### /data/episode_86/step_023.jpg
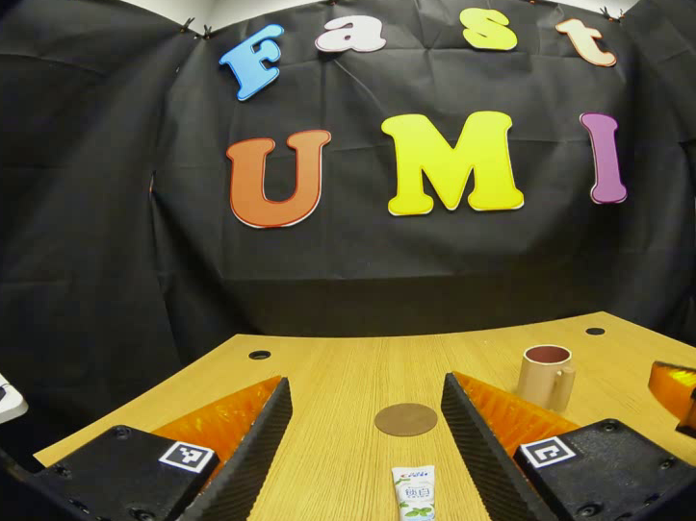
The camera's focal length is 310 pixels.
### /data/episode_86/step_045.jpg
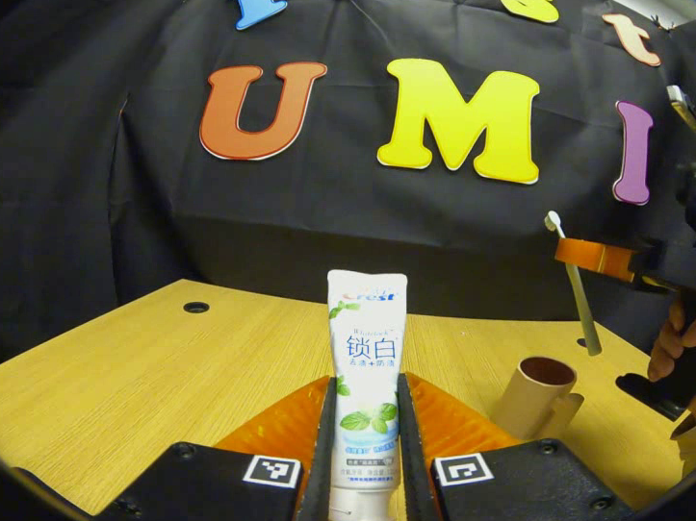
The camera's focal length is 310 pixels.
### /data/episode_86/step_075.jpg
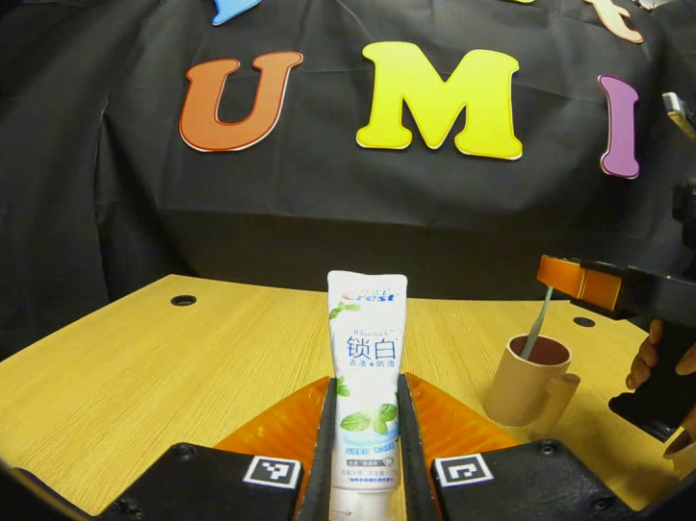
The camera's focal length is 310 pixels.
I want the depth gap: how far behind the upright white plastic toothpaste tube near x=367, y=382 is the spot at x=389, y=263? Roughly 520 mm.
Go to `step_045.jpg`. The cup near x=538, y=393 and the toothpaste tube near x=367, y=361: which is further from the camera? The cup.
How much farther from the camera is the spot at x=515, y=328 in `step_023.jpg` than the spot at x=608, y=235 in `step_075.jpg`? 162 mm.
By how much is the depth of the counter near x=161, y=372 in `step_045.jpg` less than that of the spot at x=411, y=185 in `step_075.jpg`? 270 mm.
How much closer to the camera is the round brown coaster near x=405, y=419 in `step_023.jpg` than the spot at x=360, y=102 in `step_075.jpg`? 179 mm.
